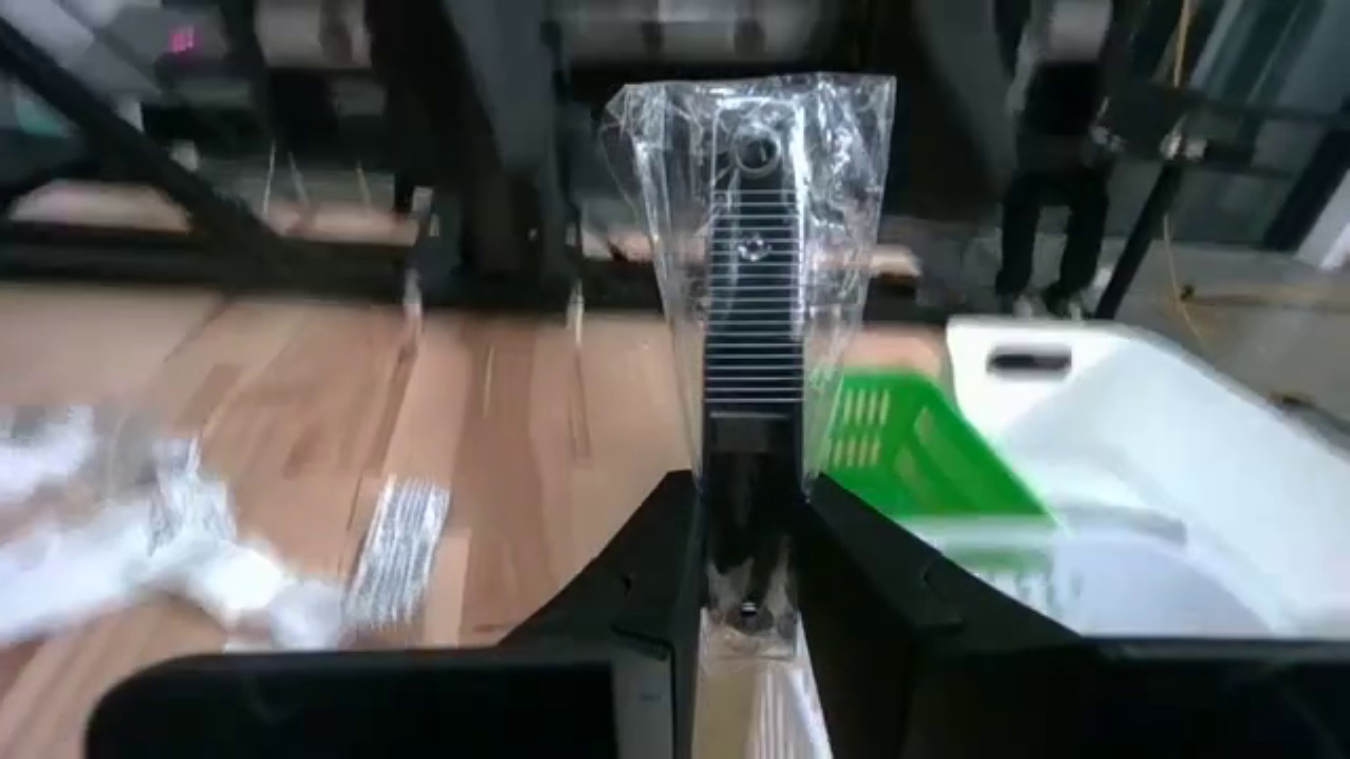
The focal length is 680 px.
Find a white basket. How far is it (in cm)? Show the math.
Location: (1131, 433)
Edge pixels: (1131, 509), (1202, 363)
Size in pixels = √((1202 − 1131)² + (509 − 363)²) = 162 px
True size ≈ 8.7 cm
Depth = focal length × true size ÷ size in pixels = 680 × 8.7 ÷ 162 = 36.5 cm
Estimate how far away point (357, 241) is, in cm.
52.0
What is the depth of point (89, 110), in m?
0.384
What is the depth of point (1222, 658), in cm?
3.4
